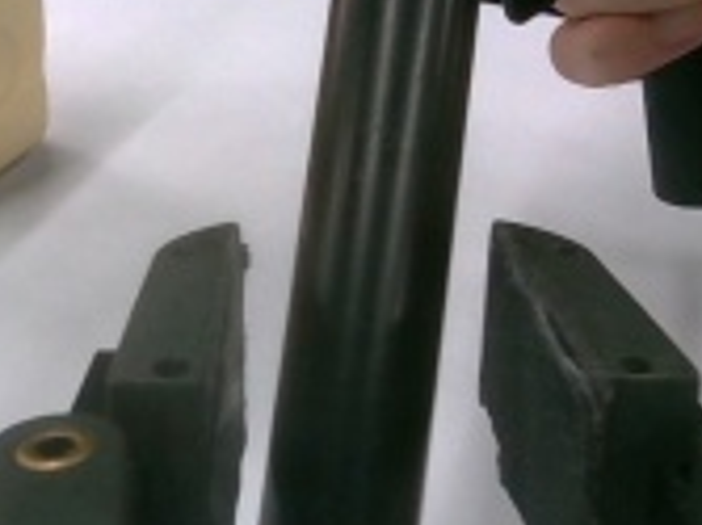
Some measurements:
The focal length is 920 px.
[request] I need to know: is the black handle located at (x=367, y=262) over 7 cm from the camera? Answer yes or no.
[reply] yes
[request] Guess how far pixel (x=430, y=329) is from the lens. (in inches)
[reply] Somewhere near 3.8 in.
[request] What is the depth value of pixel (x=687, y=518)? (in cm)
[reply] Depth: 7.3 cm.
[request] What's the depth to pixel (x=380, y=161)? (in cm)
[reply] Roughly 9.5 cm.
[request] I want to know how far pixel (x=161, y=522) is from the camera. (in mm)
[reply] 78 mm.
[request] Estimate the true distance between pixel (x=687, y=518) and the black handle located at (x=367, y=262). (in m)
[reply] approx 0.038 m
